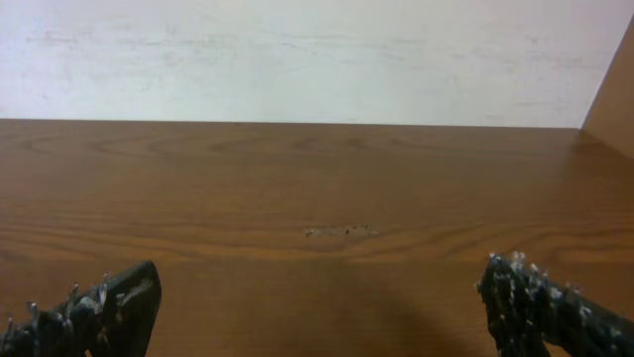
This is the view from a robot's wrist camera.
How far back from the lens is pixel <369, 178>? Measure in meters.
Approx. 0.453 m
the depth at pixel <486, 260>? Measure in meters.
Approx. 0.327 m
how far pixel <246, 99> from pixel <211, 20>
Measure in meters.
Approx. 0.138 m
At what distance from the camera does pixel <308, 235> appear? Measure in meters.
Approx. 0.353 m
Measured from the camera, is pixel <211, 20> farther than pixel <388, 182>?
Yes
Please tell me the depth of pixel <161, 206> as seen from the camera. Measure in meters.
Approx. 0.390 m
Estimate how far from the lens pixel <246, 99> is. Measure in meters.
Approx. 0.586 m
